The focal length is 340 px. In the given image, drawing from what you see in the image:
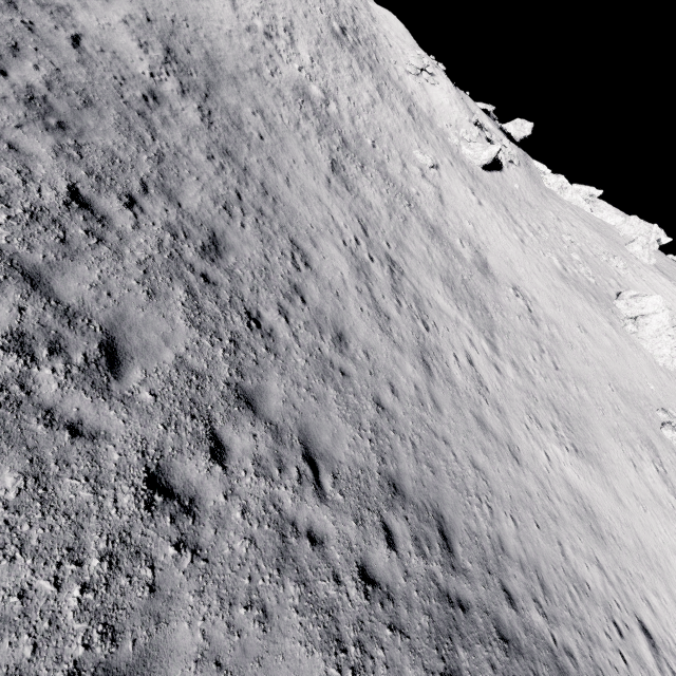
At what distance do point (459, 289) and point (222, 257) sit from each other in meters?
13.2

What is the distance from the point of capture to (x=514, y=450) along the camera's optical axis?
501 inches

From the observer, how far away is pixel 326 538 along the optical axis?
6219 mm

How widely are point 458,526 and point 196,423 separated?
715cm

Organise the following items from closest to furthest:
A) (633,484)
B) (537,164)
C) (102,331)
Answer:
1. (102,331)
2. (633,484)
3. (537,164)

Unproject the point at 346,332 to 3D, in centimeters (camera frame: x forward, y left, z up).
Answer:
(1033, -27, 18)

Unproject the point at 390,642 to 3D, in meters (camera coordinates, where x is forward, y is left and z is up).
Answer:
(5.87, -0.91, -5.29)

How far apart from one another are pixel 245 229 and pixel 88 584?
8396 mm

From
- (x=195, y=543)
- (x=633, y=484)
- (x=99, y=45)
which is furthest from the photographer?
(x=633, y=484)

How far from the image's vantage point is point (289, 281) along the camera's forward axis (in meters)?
9.84

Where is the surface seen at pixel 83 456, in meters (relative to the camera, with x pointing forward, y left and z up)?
(4.58, 3.44, -1.61)

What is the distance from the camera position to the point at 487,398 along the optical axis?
1362 centimetres

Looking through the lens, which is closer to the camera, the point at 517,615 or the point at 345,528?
the point at 345,528

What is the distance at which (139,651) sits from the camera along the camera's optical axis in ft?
12.8

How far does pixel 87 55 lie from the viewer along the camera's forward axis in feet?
30.6

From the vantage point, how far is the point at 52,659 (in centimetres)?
349

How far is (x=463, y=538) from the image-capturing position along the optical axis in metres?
8.61

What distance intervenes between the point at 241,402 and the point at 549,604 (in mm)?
10185

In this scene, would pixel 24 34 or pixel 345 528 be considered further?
pixel 24 34

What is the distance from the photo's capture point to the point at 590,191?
2638 inches

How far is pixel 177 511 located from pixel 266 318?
461cm

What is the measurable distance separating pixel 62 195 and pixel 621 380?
28301 millimetres

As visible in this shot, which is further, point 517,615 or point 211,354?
point 517,615
